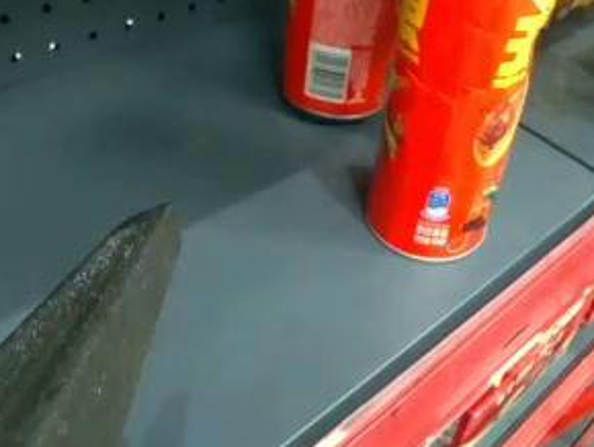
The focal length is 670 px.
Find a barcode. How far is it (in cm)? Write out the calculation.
Pixel: (328, 58)
Opposite edges: (325, 100), (331, 47)
Size in the image = sqrt((331 - 325)**2 + (100 - 47)**2) = 53 px
Physical size ~ 3.0 cm
Distance from the camera = focal length * physical size / size in the image = 670 * 3.0 / 53 = 37.9 cm
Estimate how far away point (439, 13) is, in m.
0.254
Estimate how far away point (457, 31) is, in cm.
25.5
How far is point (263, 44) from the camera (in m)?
0.468
